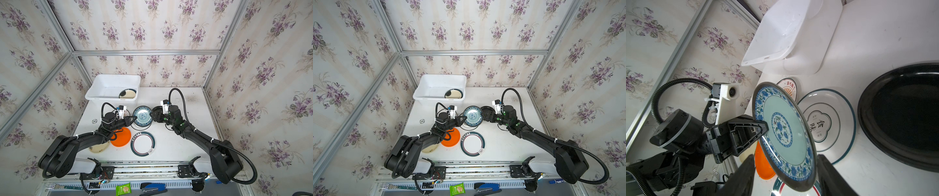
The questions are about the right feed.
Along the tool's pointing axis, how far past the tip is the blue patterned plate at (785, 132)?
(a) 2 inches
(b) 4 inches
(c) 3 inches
c
